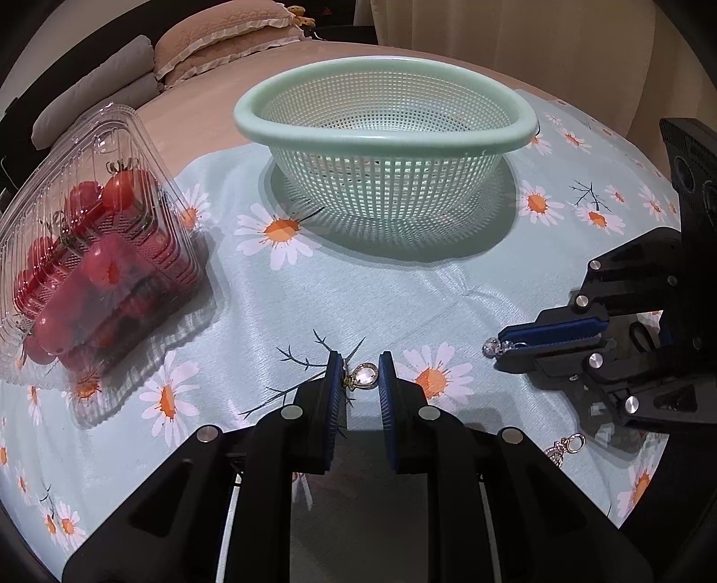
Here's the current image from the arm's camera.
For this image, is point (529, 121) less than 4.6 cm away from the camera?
no
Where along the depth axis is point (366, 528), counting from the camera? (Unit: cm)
8 cm
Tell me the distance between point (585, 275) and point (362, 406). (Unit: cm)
17 cm
